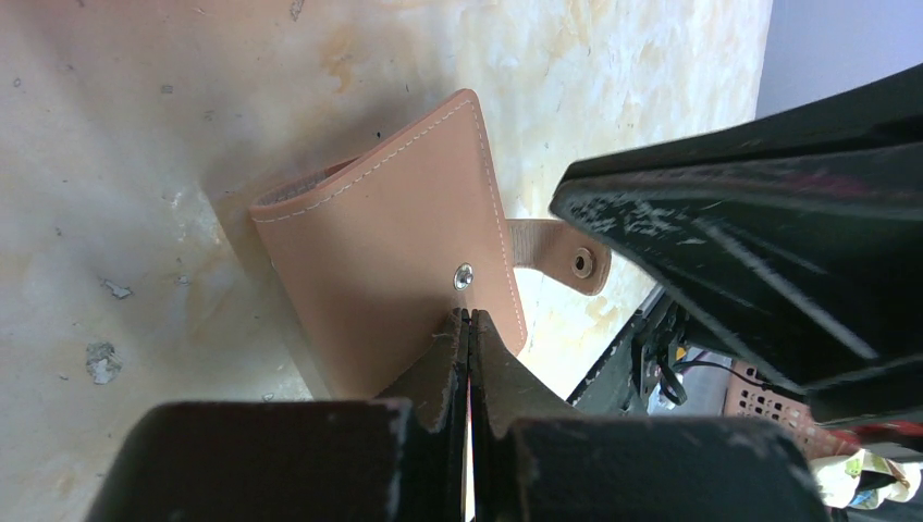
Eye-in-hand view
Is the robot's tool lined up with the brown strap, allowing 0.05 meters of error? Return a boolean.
True
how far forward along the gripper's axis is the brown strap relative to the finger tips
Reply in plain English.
In the pointing direction, the distance still to close between the jaws and the brown strap is 0.018 meters.
